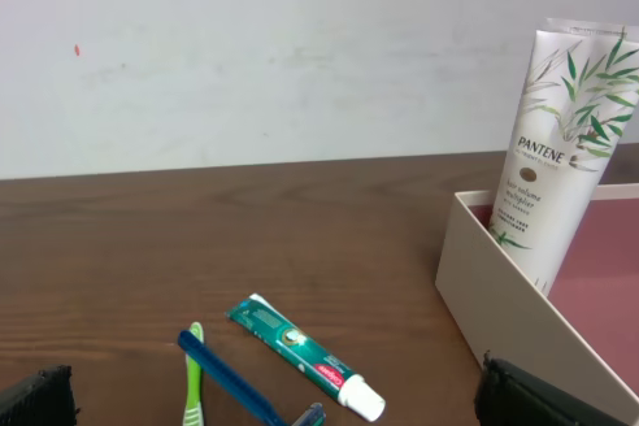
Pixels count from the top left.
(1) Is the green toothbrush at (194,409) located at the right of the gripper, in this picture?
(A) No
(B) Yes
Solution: A
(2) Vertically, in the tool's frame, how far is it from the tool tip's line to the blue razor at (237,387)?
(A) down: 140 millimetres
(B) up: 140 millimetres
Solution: A
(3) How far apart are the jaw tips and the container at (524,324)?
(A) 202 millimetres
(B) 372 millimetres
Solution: A
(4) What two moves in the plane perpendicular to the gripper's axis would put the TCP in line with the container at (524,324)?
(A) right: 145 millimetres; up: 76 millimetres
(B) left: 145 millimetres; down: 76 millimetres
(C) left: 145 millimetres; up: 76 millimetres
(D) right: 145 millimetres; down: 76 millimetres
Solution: D
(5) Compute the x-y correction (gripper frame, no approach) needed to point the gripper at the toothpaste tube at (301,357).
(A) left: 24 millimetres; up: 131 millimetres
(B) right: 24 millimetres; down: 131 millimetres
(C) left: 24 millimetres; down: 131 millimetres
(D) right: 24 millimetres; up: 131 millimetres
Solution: B
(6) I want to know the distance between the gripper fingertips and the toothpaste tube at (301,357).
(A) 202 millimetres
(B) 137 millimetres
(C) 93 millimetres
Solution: A
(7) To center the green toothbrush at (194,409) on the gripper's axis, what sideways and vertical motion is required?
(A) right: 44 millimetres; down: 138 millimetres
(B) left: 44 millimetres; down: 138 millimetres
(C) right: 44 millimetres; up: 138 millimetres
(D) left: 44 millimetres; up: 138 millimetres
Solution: B
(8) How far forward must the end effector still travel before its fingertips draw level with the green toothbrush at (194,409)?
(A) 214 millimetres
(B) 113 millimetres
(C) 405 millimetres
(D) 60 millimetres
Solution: B
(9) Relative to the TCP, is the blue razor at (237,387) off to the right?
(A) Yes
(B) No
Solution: B
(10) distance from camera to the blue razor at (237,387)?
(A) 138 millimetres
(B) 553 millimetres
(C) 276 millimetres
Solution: C
